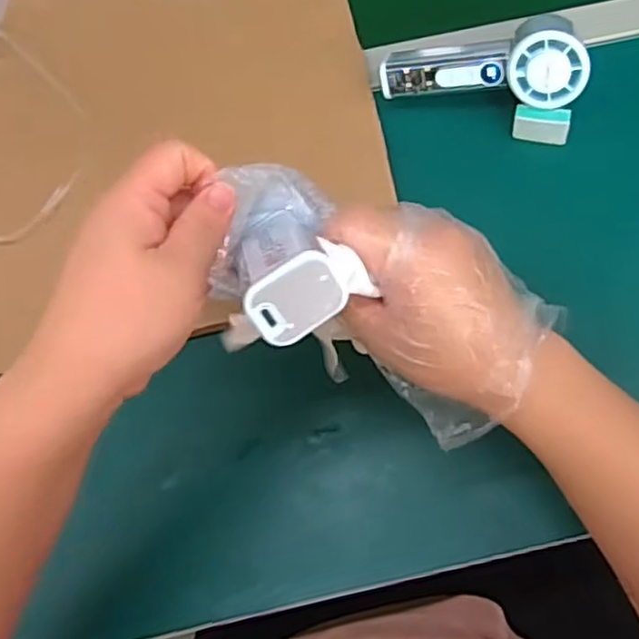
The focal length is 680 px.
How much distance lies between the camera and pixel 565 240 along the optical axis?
0.883 meters

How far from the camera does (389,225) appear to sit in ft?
1.073

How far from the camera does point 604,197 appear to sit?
2.722ft

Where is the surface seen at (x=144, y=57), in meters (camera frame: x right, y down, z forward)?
(-0.148, -0.231, 0.583)

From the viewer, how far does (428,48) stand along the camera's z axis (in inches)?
19.66

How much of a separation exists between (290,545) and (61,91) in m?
0.397

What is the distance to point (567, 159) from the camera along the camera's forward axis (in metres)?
0.837

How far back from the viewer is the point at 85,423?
0.313m

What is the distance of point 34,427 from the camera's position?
1.002 feet

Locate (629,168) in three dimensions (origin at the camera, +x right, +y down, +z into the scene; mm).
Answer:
(392, -194, 797)

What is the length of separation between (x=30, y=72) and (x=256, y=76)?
182mm

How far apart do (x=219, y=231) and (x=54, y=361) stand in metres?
0.090

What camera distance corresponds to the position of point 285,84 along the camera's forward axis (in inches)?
22.30

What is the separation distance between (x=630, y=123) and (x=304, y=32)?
0.436 meters

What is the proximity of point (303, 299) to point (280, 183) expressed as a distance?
0.317 ft

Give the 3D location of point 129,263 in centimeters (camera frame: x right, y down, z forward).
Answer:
(-7.8, -2.8, 30.2)

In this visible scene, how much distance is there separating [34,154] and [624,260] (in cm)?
68.7

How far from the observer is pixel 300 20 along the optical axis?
57.4cm
